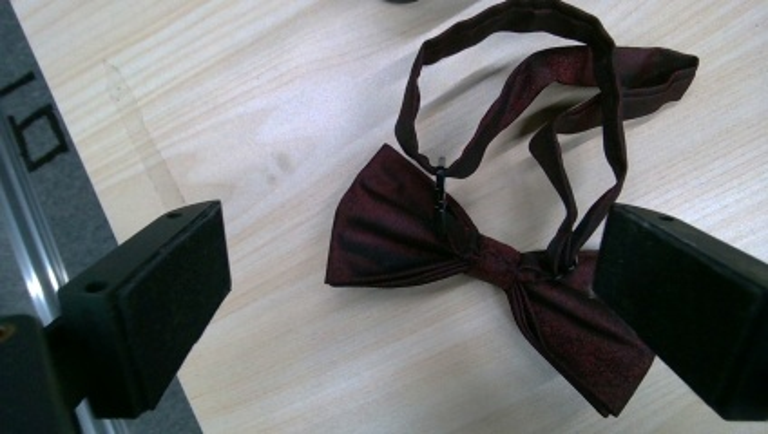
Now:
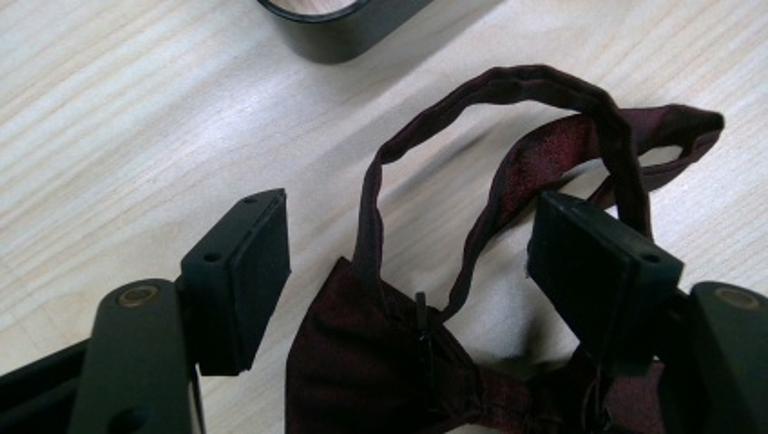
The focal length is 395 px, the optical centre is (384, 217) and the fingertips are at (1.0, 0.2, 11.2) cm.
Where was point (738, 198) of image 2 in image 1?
[716, 134]
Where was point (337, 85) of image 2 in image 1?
[400, 20]
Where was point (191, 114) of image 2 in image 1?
[291, 32]
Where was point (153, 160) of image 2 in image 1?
[260, 62]
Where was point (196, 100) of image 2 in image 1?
[297, 22]
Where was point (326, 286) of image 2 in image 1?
[373, 160]
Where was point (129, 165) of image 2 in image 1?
[242, 65]
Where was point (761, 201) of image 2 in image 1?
[734, 139]
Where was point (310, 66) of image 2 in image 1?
[382, 4]
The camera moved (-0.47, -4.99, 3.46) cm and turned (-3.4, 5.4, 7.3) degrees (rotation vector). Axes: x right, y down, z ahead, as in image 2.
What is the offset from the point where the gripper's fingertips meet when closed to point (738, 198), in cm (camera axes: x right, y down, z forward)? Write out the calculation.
In image 1: (716, 134)
Lens distortion: small
With the camera's turn undone = (716, 134) rotated by (3.4, -5.4, -7.3) degrees = (648, 79)
Parallax in y = 79 - 198 = -119 px
Pixels from centre = 79 - 217 = -138 px
Depth = (focal length * move down - pixels from centre * move ahead) / parallax = (395 * (-4.99) - (-138) * 3.46) / (-119) = (-1971.05 - (-477.48)) / (-119) = -1493.57 / (-119) = 12.6 cm
Right of the camera = (x - centre x) * depth / focal length = (738 - 384) * 12.6 / 395 = 11.3 cm
Down from the camera = (y - centre y) * depth / focal length = (198 - 217) * 12.6 / 395 = -0.6 cm
From the fingertips = (right, down, depth) - fingertips = (11.3, -0.6, 12.6) - (1.0, 0.2, 11.2) = (10.3, -0.8, 1.4) cm
Between the fingers? no
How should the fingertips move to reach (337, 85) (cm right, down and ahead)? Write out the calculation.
In image 1: (400, 20)
Lens distortion: small
With the camera's turn undone = (400, 20) rotated by (3.4, -5.4, -7.3) degrees = (335, -9)
Parallax in y = -9 - 85 = -94 px
Pixels from centre = -9 - 217 = -226 px
Depth = (focal length * move down - pixels from centre * move ahead) / parallax = (395 * (-4.99) - (-226) * 3.46) / (-94) = (-1971.05 - (-781.96)) / (-94) = -1189.09 / (-94) = 12.6 cm
Right of the camera = (x - centre x) * depth / focal length = (337 - 384) * 12.6 / 395 = -1.5 cm
Down from the camera = (y - centre y) * depth / focal length = (85 - 217) * 12.6 / 395 = -4.2 cm
From the fingertips = (right, down, depth) - fingertips = (-1.5, -4.2, 12.6) - (1.0, 0.2, 11.2) = (-2.5, -4.4, 1.4) cm
Between the fingers? no
